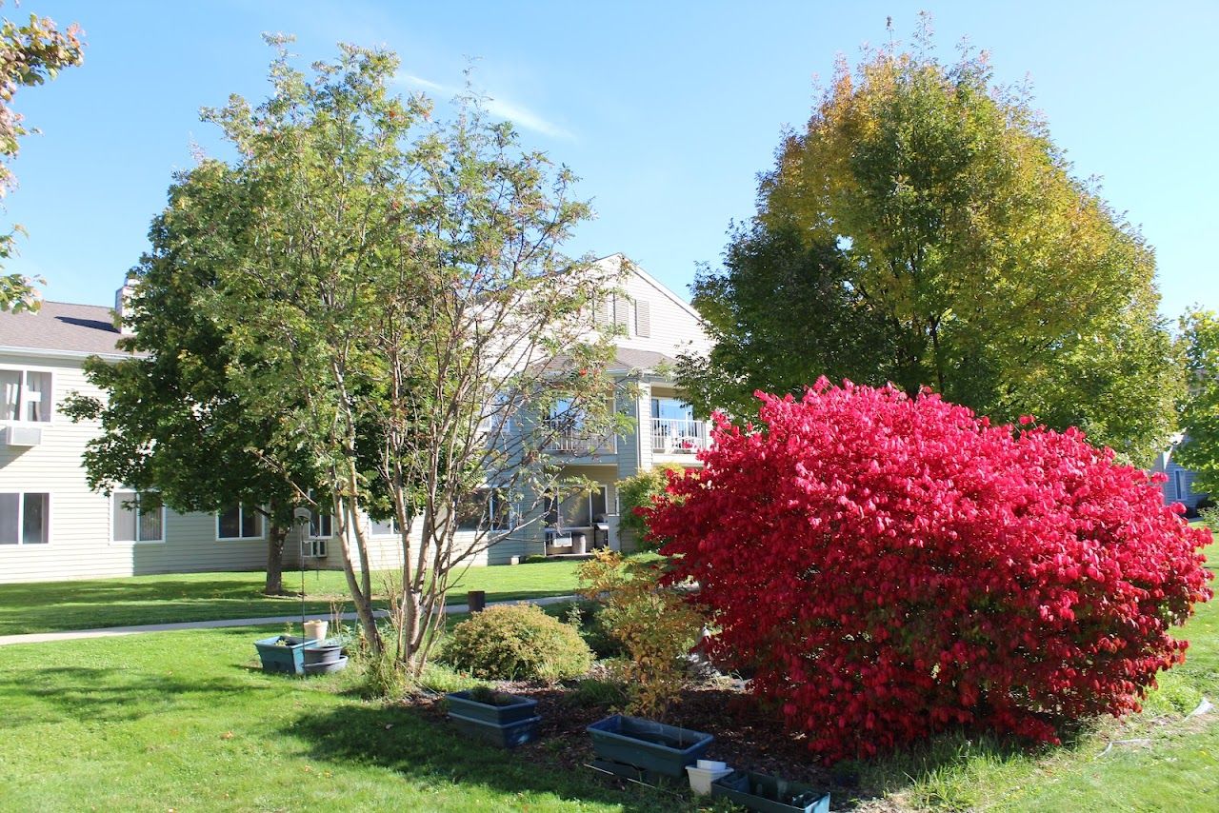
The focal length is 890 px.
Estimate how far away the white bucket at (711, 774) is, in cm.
527.3
